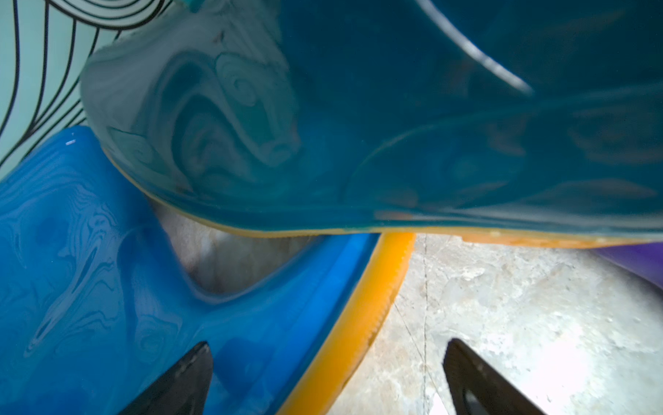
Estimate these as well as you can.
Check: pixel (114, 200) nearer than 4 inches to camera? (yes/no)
no
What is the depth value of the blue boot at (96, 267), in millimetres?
153 millimetres or so.
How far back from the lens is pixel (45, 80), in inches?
The depth is 7.4 inches.
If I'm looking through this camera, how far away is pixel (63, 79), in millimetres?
Roughly 196 millimetres.
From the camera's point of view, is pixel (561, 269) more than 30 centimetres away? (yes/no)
no
